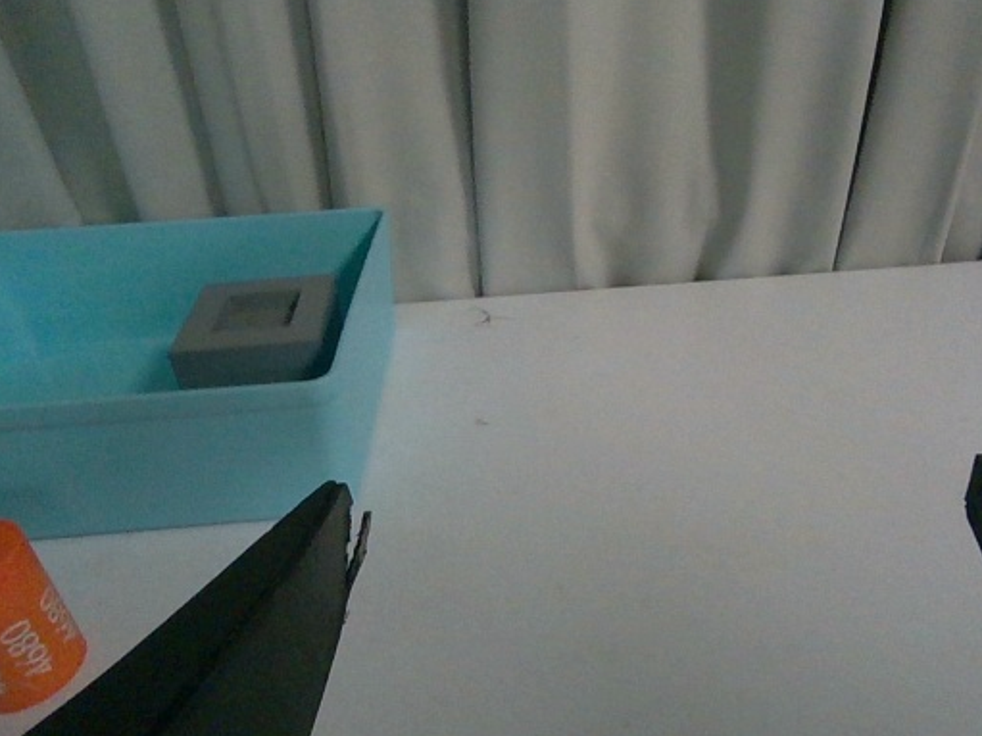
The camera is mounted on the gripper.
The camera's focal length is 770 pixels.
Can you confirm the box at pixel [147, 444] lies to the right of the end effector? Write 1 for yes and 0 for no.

0

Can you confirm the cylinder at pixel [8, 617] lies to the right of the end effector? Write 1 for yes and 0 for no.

0

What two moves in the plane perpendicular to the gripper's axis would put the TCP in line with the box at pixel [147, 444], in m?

It's 0.239m to the left and 0.199m down in the gripper's frame.

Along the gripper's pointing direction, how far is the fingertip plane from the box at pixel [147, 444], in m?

I'd say 0.248m.

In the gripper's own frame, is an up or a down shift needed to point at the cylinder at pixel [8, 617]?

Move the gripper down.

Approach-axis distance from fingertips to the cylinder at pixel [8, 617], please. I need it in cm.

About 14.8cm, forward only.

